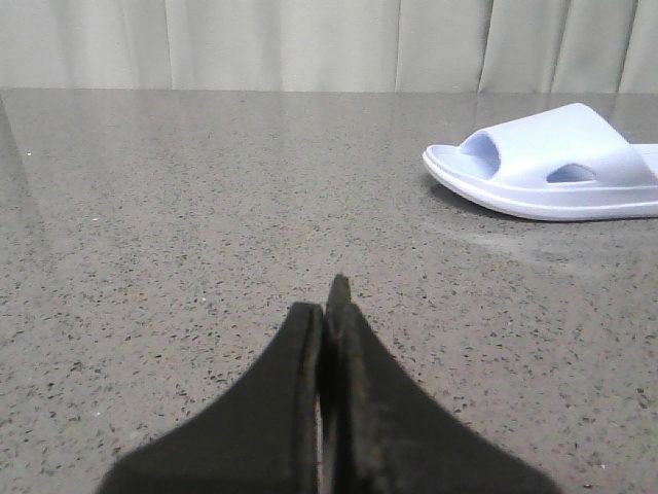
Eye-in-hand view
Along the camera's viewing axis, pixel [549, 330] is 24.2 cm out.
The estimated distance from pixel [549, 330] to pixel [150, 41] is 64.7 cm.
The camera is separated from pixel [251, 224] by 34.1 cm.
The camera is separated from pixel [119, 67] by 71.2 cm.
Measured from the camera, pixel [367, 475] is 6.1 cm away.
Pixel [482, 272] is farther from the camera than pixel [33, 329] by 4.7 cm.
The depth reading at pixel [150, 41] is 69.5 cm.
